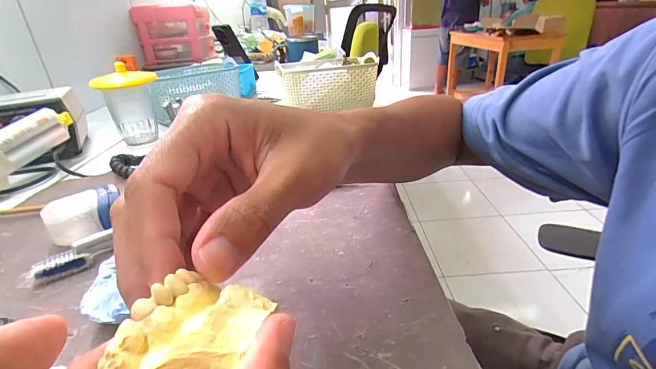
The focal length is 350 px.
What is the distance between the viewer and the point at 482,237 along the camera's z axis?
154.7cm

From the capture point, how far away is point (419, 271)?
23.4 cm

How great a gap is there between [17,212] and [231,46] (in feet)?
2.398

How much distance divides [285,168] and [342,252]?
12.8cm

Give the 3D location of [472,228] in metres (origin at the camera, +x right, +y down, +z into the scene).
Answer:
(0.670, 0.202, 1.610)

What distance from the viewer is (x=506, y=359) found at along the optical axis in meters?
0.458

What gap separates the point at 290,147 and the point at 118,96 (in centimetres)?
46.1

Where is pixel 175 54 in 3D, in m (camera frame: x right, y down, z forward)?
(-0.452, -0.386, 1.033)

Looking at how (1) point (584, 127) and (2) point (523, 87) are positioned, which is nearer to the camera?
(1) point (584, 127)

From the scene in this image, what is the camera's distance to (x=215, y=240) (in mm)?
120

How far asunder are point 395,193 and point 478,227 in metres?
1.448

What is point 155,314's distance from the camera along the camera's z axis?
0.321 ft

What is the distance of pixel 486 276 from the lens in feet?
4.379

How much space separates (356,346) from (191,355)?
114 mm

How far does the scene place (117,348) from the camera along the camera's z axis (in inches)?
3.64

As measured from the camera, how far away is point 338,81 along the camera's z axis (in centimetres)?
55.7

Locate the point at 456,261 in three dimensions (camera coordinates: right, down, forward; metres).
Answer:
(0.522, 0.314, 1.410)

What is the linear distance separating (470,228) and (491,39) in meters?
1.611

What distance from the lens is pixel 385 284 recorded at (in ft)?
0.737

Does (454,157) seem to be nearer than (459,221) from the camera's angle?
Yes

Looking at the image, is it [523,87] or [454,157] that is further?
[454,157]

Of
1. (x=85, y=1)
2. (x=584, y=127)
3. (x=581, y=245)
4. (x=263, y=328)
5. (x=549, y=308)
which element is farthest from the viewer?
(x=549, y=308)

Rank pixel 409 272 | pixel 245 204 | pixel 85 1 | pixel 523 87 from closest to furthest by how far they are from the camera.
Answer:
pixel 245 204, pixel 409 272, pixel 523 87, pixel 85 1
